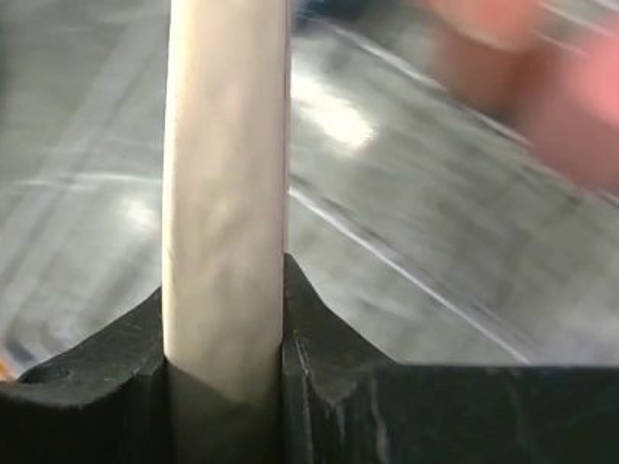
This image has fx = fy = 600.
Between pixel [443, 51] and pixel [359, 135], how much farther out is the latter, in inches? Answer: 2.2 inches
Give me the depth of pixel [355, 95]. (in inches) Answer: 16.7 inches
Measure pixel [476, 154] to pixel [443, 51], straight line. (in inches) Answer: 2.9 inches
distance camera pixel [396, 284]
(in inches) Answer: 16.2 inches
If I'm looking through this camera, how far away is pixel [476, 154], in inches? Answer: 15.8 inches
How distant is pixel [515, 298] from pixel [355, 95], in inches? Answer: 6.8 inches
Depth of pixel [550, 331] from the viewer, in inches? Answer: 15.2 inches
